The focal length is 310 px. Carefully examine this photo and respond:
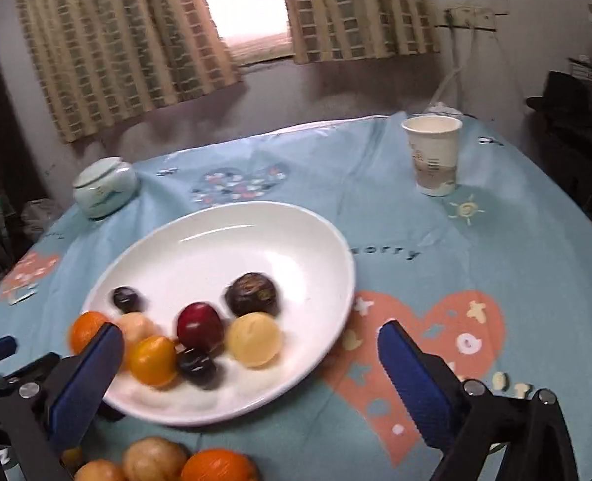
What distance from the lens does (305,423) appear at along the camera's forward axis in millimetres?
173

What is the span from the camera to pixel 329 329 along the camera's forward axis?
0.652 feet

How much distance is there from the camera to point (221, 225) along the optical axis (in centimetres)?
34.4

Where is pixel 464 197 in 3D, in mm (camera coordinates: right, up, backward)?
(200, 49, -317)

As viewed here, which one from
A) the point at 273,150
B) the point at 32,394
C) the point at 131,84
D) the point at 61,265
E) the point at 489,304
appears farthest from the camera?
the point at 131,84

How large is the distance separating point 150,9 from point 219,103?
1.474 ft

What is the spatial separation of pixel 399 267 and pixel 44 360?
0.980ft

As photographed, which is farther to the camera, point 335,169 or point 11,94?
point 11,94

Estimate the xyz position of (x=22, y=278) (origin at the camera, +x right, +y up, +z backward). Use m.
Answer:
(-0.475, -0.071, -0.370)

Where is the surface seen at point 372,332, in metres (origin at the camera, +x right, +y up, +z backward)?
(0.060, -0.070, -0.221)

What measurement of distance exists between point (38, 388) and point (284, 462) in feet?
0.505

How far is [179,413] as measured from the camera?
0.541ft

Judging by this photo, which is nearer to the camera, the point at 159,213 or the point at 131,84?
the point at 159,213

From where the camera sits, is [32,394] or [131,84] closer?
[32,394]

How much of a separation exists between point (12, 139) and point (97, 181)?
4.173 ft

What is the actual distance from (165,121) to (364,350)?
116.8 centimetres

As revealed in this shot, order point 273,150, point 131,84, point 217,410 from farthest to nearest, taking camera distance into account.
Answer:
point 131,84 > point 273,150 > point 217,410

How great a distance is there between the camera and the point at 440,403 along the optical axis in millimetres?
68

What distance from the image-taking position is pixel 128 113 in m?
1.008

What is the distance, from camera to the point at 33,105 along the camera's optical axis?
3.211 feet

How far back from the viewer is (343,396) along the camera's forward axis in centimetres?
18.5

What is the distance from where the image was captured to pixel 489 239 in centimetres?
25.6

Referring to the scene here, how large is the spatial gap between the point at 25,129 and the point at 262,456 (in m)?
1.813
